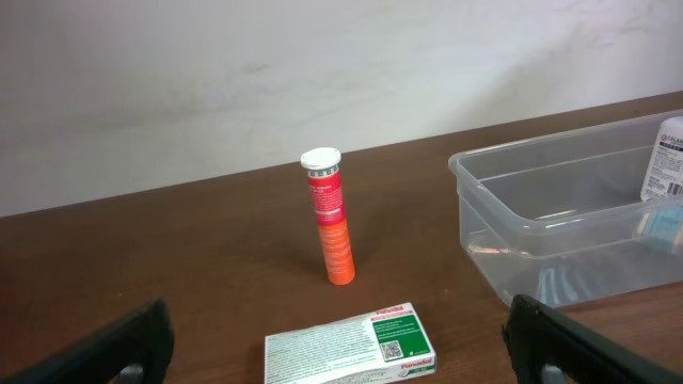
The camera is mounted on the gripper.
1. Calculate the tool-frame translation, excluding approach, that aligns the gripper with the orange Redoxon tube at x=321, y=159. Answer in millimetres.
17 mm left / 29 mm down
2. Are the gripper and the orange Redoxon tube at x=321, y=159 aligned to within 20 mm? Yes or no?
no
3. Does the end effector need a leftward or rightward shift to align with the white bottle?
right
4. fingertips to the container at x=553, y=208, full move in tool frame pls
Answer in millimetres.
238 mm right / 115 mm down / 271 mm forward
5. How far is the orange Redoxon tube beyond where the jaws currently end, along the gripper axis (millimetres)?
approx. 198 mm
